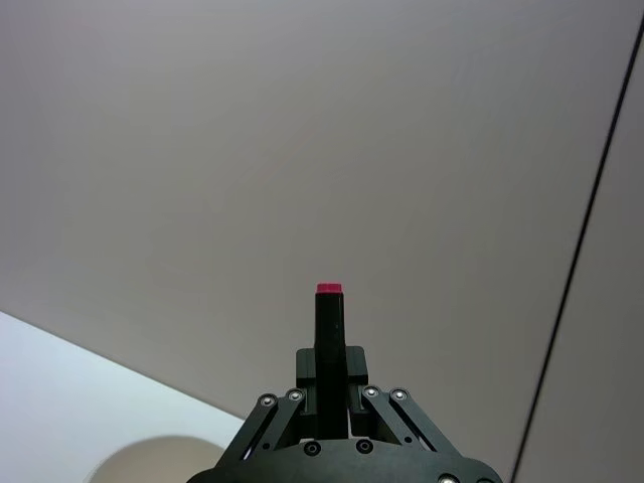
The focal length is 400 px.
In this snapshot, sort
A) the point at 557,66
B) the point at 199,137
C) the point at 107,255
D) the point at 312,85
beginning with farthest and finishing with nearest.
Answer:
1. the point at 107,255
2. the point at 199,137
3. the point at 312,85
4. the point at 557,66

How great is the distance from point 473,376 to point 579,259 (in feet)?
0.460

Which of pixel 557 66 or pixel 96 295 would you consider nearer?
pixel 557 66

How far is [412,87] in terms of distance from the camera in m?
0.373

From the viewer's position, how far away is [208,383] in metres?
0.496

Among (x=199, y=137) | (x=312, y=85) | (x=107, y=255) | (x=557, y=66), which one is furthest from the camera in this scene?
(x=107, y=255)

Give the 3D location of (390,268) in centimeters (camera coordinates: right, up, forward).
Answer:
(7.2, -2.6, 39.4)

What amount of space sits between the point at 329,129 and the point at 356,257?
13.5cm

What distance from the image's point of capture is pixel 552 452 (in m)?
0.348

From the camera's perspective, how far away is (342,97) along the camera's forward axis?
40.0 centimetres

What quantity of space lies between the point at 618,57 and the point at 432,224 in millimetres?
193

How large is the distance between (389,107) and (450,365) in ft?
0.839

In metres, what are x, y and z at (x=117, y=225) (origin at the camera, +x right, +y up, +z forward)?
(-0.272, 0.022, 0.533)

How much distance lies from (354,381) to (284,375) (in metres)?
0.326

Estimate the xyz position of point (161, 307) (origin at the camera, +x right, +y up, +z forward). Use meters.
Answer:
(-0.205, -0.086, 0.517)

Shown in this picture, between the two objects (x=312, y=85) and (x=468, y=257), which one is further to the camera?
(x=312, y=85)

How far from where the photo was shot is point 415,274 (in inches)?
15.18

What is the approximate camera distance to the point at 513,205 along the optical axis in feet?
1.135

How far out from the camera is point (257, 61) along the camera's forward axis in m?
0.433

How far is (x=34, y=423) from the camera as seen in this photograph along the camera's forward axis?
0.403 m

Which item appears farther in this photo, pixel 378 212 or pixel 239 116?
pixel 239 116

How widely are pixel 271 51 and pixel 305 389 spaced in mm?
385

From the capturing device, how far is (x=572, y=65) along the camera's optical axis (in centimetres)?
32.0
